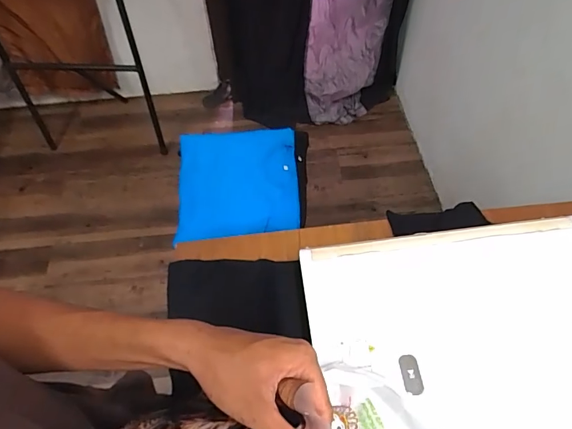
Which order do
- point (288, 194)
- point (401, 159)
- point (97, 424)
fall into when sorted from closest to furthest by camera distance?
point (97, 424) → point (288, 194) → point (401, 159)

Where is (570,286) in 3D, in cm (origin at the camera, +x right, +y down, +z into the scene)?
(40.3, 10.2, 57.8)

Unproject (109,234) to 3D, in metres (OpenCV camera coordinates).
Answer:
(-0.756, 0.087, 1.744)

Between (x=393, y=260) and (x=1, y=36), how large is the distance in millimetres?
1887

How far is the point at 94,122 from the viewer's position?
2.034 m

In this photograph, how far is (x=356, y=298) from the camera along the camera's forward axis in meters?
0.588

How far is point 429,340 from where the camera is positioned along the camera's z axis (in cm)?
55.5

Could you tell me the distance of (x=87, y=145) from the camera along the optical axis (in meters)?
1.991

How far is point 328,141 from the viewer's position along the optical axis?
2.001 m

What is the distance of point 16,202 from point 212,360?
1.950 meters

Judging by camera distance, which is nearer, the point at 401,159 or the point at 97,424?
the point at 97,424

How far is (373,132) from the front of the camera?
206.0 cm

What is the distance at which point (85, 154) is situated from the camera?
196.9 centimetres

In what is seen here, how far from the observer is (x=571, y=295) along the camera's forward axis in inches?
22.46

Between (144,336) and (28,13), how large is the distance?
177.3 cm

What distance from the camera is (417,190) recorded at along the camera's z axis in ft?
6.059

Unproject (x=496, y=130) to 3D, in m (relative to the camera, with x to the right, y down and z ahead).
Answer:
(1.083, -0.433, 2.099)

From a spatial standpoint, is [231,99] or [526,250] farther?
[231,99]

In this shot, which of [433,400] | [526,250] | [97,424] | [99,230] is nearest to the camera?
[97,424]

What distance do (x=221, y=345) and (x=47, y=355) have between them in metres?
0.148

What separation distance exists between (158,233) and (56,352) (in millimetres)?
1424

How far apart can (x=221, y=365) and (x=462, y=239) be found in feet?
1.497

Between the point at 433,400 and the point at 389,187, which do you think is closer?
the point at 433,400
